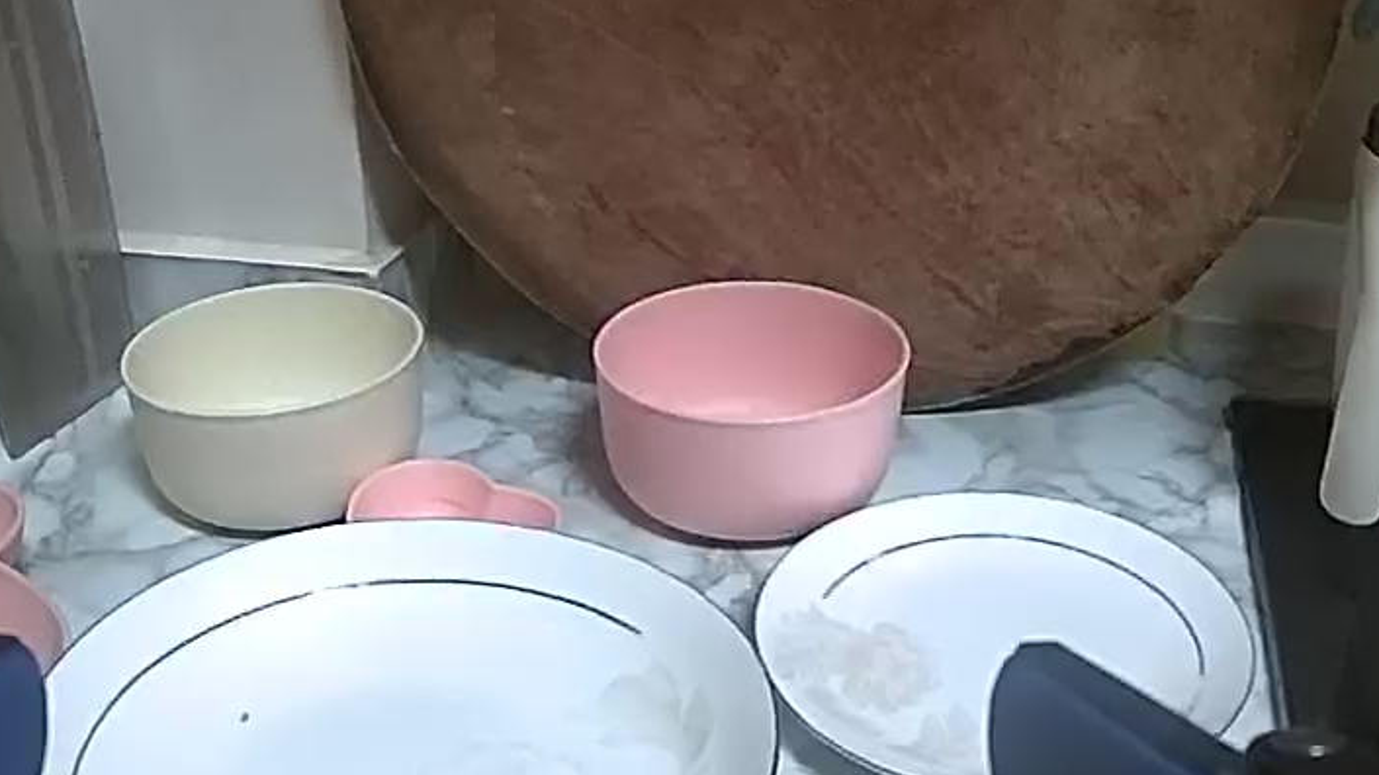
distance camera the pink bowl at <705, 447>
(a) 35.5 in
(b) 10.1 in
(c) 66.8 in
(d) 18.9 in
d

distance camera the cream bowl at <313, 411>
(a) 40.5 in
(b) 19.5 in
b

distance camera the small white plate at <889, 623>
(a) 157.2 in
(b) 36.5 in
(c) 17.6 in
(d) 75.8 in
c

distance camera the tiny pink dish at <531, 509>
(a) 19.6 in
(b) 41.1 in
a

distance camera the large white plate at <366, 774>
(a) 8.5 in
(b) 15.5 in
b

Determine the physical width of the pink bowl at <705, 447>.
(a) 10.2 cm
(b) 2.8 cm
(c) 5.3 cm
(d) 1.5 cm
a

